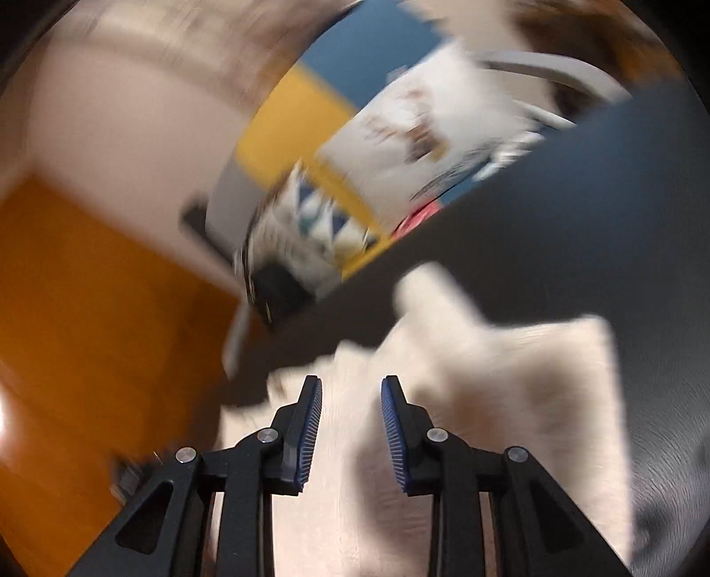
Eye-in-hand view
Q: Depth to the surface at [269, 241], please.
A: Roughly 85.8 centimetres.
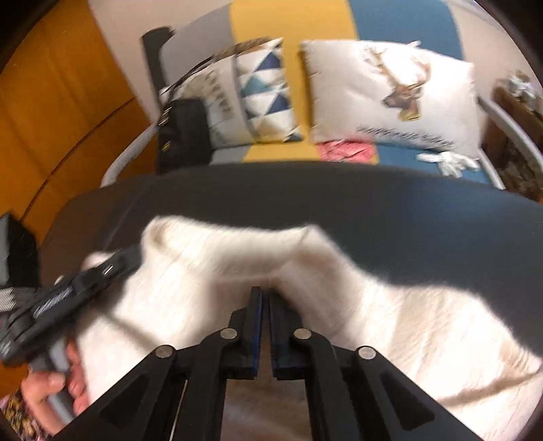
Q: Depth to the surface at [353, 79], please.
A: Roughly 36.1 centimetres.
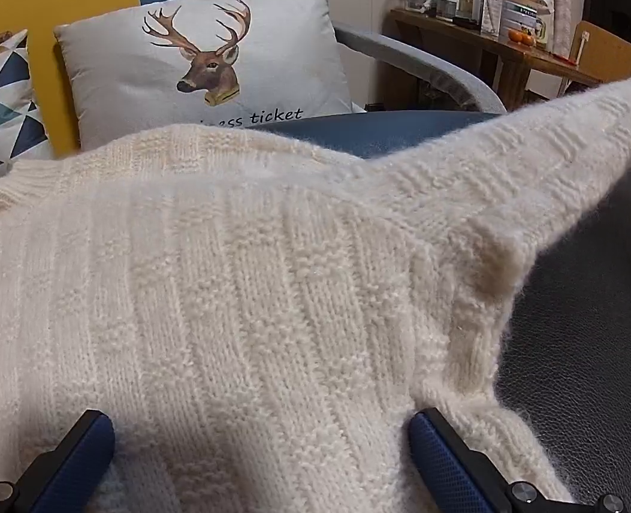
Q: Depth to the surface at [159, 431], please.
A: Roughly 9.3 centimetres.
